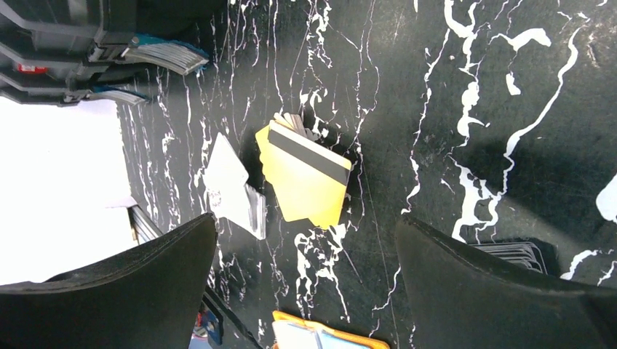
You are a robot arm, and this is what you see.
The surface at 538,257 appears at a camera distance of 6.3 inches.
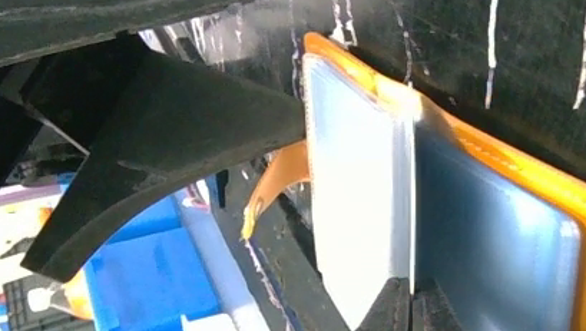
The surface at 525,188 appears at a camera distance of 5.0 inches.
